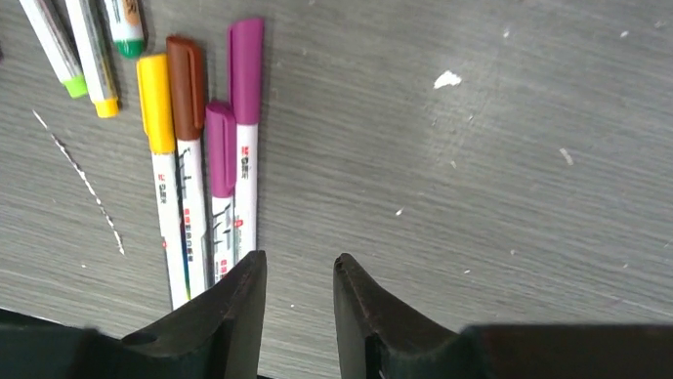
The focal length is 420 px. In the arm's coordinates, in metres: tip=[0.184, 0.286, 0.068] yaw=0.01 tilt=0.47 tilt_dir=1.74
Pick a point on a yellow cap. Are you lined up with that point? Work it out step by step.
Yellow cap: at (153, 76)
Going straight down, the gripper lands at: (308, 201)
Error right in the picture ≈ -0.062 m
Error up in the picture ≈ 0.058 m
Picture right, in the arm's axes = (cos(yaw), sin(yaw)) = (cos(0.01), sin(0.01)) = (1.000, 0.010)
Picture up, in the arm's axes = (-sin(yaw), cos(yaw)) = (-0.010, 1.000)
Move = error right * picture right + error up * picture up = -0.062 * (1.000, 0.010) + 0.058 * (-0.010, 1.000) = (-0.063, 0.057) m
Goal = tip + move = (0.184, 0.286) + (-0.063, 0.057) = (0.121, 0.343) m
Distance to move = sqrt((-0.063)^2 + 0.057^2) = 0.085 m
Lined up (within 0.02 m)? 0.085 >= 0.02, so no
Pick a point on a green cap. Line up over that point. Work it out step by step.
Green cap: at (76, 84)
Going straight down, the gripper lands at: (308, 201)
Error right in the picture ≈ -0.096 m
Error up in the picture ≈ 0.055 m
Picture right, in the arm's axes = (cos(yaw), sin(yaw)) = (cos(0.01), sin(0.01)) = (1.000, 0.010)
Picture up, in the arm's axes = (-sin(yaw), cos(yaw)) = (-0.010, 1.000)
Move = error right * picture right + error up * picture up = -0.096 * (1.000, 0.010) + 0.055 * (-0.010, 1.000) = (-0.097, 0.054) m
Goal = tip + move = (0.184, 0.286) + (-0.097, 0.054) = (0.087, 0.340) m
Distance to move = sqrt((-0.097)^2 + 0.054^2) = 0.111 m
Already lined up (within 0.02 m)? 0.111 >= 0.02, so no
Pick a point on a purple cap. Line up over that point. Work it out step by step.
Purple cap: at (245, 30)
Going straight down, the gripper lands at: (308, 201)
Error right in the picture ≈ -0.023 m
Error up in the picture ≈ 0.075 m
Picture right, in the arm's axes = (cos(yaw), sin(yaw)) = (cos(0.01), sin(0.01)) = (1.000, 0.010)
Picture up, in the arm's axes = (-sin(yaw), cos(yaw)) = (-0.010, 1.000)
Move = error right * picture right + error up * picture up = -0.023 * (1.000, 0.010) + 0.075 * (-0.010, 1.000) = (-0.024, 0.075) m
Goal = tip + move = (0.184, 0.286) + (-0.024, 0.075) = (0.160, 0.361) m
Distance to move = sqrt((-0.024)^2 + 0.075^2) = 0.079 m
Already lined up (within 0.02 m)? 0.079 >= 0.02, so no
